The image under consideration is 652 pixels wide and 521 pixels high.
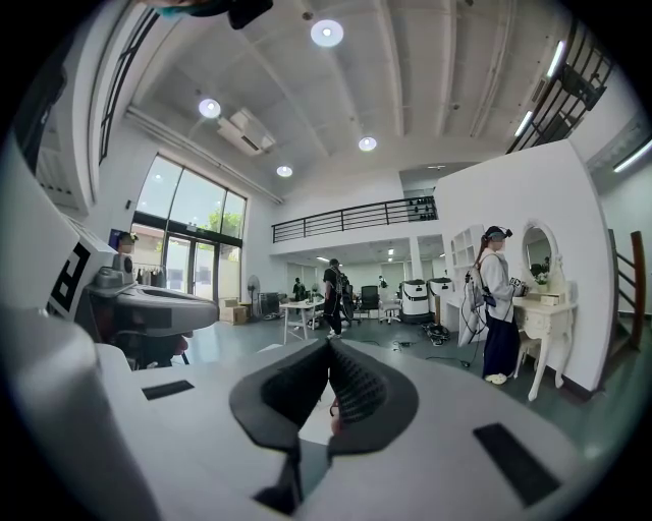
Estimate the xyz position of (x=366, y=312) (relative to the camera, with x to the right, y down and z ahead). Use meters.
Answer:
(1.171, 1.669, 4.846)

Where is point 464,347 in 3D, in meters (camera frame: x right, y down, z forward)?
(2.040, 1.309, 1.733)

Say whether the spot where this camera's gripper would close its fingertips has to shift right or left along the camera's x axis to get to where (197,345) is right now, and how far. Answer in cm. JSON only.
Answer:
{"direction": "left", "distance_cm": 252.5}

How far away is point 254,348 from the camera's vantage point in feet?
8.17

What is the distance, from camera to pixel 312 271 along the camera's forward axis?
8.25 meters

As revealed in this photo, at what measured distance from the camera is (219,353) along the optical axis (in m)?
2.08

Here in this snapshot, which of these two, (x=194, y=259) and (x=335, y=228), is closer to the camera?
(x=194, y=259)

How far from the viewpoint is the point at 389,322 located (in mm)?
3645

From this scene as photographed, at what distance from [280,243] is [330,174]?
3384 millimetres

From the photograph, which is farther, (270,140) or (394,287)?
(394,287)

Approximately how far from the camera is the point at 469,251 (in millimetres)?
2198

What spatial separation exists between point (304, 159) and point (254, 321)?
6.22 m

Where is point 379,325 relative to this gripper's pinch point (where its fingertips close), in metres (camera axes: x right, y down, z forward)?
(1.262, 1.566, 3.589)

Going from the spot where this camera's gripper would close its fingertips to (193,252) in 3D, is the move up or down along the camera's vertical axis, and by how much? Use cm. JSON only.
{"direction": "up", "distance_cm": 30.9}

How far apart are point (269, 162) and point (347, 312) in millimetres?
6233

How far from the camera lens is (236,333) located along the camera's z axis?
318.2 cm

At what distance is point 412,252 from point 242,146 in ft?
21.17

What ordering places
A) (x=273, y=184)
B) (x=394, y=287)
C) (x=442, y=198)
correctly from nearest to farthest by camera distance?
(x=442, y=198)
(x=273, y=184)
(x=394, y=287)

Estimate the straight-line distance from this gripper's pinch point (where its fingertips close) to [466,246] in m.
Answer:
3.30

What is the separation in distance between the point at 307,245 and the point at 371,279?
4073mm

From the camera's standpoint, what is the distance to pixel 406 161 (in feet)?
15.41

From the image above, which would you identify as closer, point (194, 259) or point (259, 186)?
point (194, 259)

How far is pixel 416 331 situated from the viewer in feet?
9.37

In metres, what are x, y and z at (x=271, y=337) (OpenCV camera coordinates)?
(-1.319, 1.690, 3.136)

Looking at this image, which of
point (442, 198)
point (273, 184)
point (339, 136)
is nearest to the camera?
point (442, 198)

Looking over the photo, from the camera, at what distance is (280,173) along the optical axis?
16.064ft

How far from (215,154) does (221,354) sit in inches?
210.40
